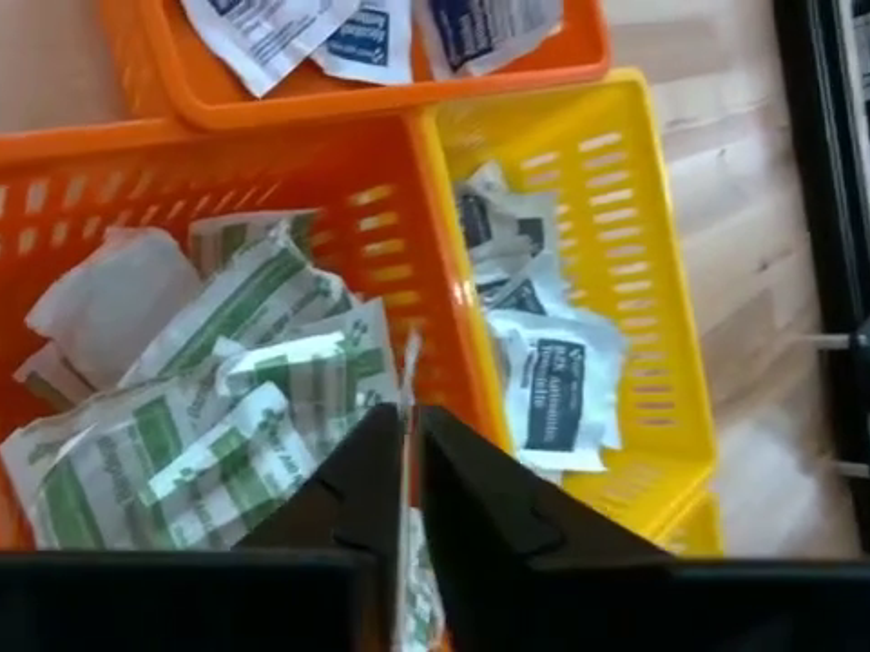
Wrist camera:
Operator: How far must you still advance to be level with the yellow basket at pixel <570, 136> in inches?
Robot: 5.5 inches
Operator: does the gripper's pointing line pass within 2 inches of the orange basket at pixel <162, 53>
(yes/no)
Robot: no
Operator: How far apart sideways are the gripper tips and the green-and-white strip packet at pixel <223, 234>, and in what direction in inches?
Robot: left by 1.7 inches
Operator: L/R offset to the yellow basket at pixel <570, 136> from the tips in inches?
Robot: right by 2.9 inches
Operator: Report the green-and-white strip packet at pixel <223, 234>'s offset above or below the gripper's aim line in the tool frame. Answer in inches.
Robot: up by 1.1 inches
